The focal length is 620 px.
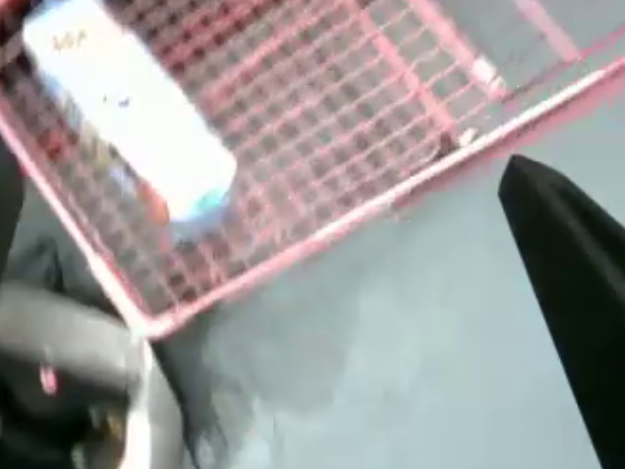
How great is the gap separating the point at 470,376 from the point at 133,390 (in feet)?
1.95

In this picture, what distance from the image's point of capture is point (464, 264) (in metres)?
1.18

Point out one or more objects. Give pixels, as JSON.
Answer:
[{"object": "cart", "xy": [297, 173]}]

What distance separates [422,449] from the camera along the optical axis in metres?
1.17

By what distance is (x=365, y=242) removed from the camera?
1150mm

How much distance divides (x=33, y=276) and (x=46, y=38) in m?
0.67

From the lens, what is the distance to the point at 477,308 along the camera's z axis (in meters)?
1.18

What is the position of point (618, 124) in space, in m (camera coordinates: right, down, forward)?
(0.515, -0.192, 1.178)

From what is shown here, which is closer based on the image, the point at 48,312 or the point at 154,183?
the point at 154,183

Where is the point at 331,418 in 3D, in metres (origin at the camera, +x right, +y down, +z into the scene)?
(0.024, 0.327, 1.155)

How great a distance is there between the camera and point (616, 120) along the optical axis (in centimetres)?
117.7

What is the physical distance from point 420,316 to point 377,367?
12.0cm

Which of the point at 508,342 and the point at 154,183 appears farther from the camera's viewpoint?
the point at 508,342

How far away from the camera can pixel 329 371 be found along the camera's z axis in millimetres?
1159

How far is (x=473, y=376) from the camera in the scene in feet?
3.87

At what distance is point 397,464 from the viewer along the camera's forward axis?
1.16 metres

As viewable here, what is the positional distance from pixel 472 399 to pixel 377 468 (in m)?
0.20
